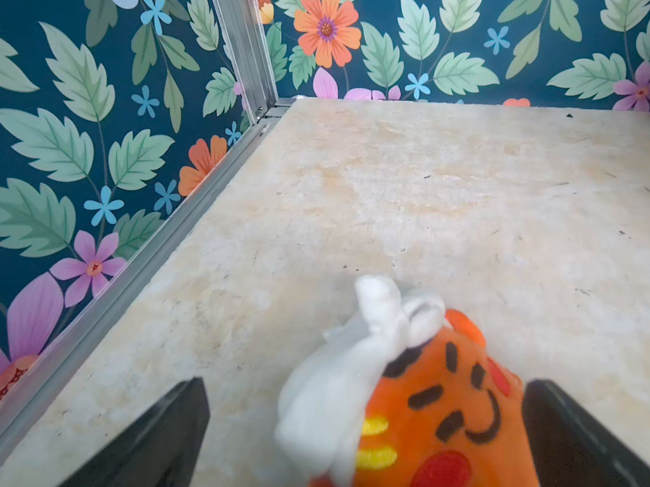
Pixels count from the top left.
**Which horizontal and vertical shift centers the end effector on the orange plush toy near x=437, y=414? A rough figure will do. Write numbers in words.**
right by two centimetres; down by three centimetres

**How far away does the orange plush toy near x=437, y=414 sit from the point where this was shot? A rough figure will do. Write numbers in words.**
twelve centimetres

